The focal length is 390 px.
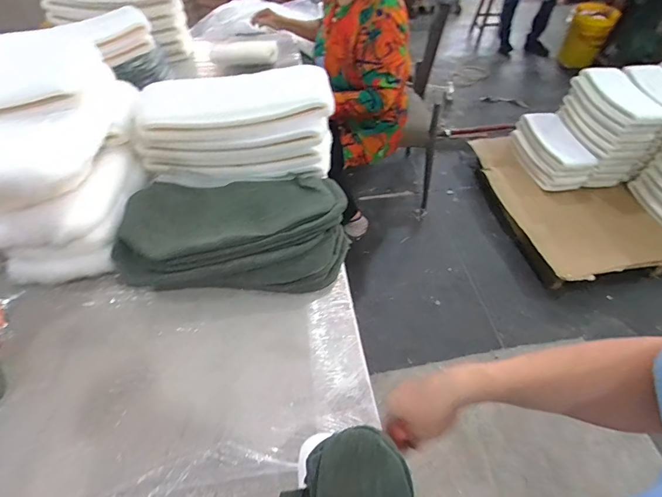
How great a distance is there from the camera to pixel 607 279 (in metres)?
1.617

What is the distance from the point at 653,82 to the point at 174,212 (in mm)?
2232

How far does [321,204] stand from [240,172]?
10.79 inches

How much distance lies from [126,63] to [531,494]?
189.5cm

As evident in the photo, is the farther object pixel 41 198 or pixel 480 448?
pixel 480 448

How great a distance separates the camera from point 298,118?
3.017ft

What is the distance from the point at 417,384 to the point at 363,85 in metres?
1.160

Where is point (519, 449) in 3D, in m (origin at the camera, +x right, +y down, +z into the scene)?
(0.635, 0.674, 1.302)

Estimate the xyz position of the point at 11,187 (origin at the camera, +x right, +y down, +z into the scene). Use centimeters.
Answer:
(-56.7, -10.9, 68.7)

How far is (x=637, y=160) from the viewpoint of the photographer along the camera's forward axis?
1770mm

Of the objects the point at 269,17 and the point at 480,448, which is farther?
the point at 269,17

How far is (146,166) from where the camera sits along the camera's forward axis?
99.2cm

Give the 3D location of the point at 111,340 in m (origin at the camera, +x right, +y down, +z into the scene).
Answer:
(-0.439, 0.185, 0.775)

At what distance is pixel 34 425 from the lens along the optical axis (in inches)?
26.30

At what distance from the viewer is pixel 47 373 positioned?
737 millimetres

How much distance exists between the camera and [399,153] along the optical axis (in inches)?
87.80

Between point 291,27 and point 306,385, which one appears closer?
point 306,385

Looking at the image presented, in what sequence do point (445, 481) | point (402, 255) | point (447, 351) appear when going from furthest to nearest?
1. point (402, 255)
2. point (447, 351)
3. point (445, 481)

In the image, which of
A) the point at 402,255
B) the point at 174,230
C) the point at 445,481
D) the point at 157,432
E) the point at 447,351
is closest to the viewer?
the point at 157,432

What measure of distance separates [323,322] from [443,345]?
0.931 meters

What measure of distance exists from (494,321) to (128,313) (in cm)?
138.2

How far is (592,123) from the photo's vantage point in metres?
1.855

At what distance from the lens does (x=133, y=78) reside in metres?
1.263
